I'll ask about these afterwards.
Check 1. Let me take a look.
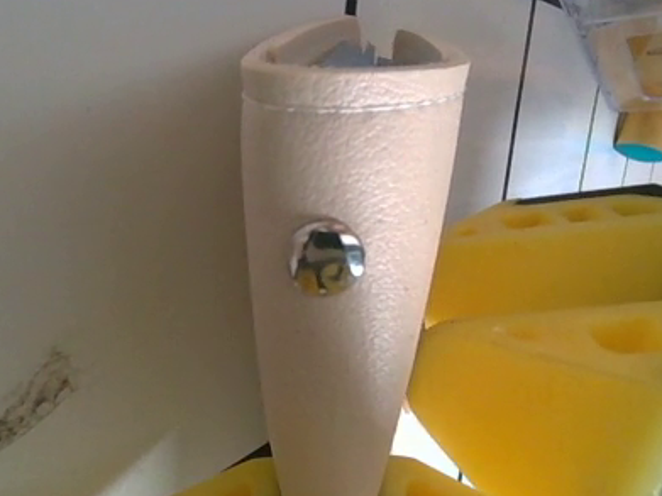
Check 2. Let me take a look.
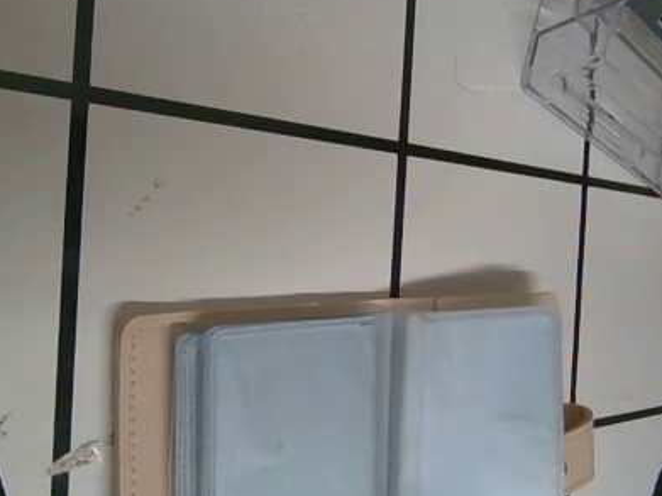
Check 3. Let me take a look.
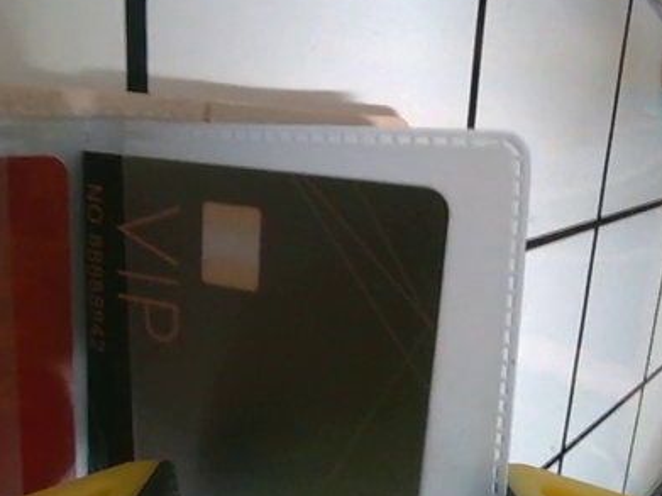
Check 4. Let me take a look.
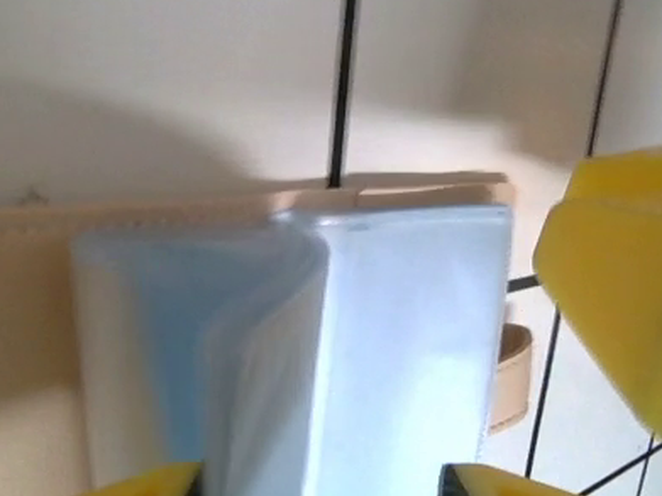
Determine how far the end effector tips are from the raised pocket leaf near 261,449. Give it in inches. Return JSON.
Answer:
{"answer_in": 0.7}
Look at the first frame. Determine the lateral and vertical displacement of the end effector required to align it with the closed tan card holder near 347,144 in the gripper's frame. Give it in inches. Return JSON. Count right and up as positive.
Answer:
{"right_in": 0.0, "up_in": 2.2}
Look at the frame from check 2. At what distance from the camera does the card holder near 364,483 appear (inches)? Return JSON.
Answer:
{"answer_in": 7.6}
